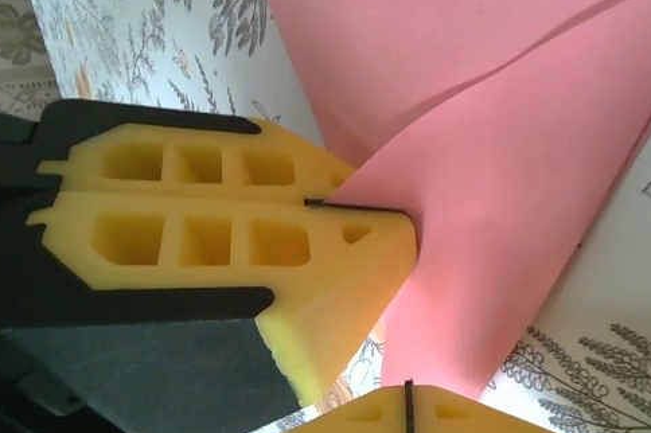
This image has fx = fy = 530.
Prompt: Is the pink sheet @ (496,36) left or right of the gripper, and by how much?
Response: right: 1.3 cm

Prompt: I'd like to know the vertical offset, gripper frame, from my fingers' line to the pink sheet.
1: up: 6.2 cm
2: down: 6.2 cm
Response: 1

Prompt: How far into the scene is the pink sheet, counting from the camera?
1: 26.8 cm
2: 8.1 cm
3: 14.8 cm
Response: 2

